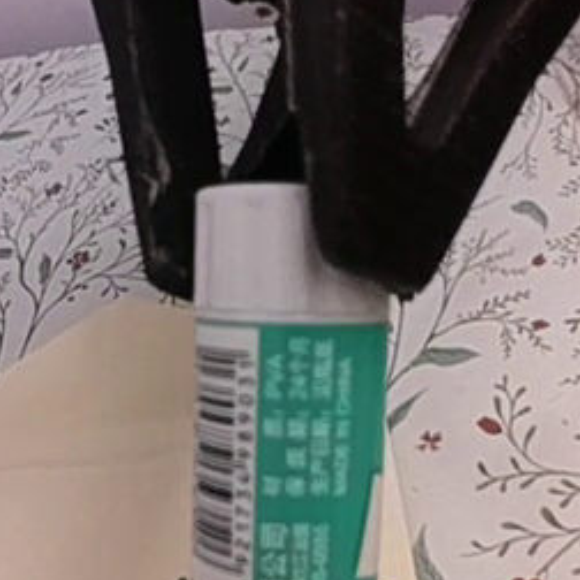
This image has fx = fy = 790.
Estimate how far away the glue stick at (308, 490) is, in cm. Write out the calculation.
True size ≈ 2.0 cm
Endpoints: (197, 489), (379, 491)
Size in the image = √((379 - 197)² + (491 - 489)²) = 182 px
Distance from the camera = focal length · true size / size in the image = 790 · 2.0 / 182 = 8.7 cm
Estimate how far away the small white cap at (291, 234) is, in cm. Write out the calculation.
True size ≈ 1.4 cm
Endpoints: (291, 185), (291, 321)
Size in the image = 321 - 185 = 136 px
Distance from the camera = focal length · true size / size in the image = 790 · 1.4 / 136 = 8.1 cm
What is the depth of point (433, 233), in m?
0.08
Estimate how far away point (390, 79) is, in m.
0.08
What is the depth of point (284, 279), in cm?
8.0
